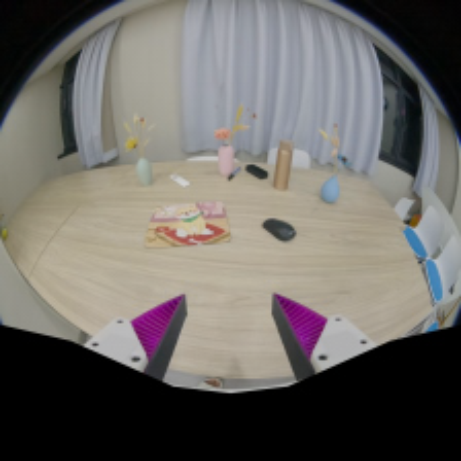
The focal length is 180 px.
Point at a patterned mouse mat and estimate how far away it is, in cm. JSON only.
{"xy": [188, 229], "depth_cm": 54.0}
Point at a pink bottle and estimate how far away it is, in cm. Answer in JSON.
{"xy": [225, 157], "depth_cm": 75.8}
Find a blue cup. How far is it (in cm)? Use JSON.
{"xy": [330, 190], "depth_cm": 64.1}
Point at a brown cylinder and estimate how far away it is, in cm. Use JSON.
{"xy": [282, 165], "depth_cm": 67.5}
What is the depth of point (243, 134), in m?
1.209
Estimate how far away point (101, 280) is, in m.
0.377
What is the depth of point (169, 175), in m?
0.834
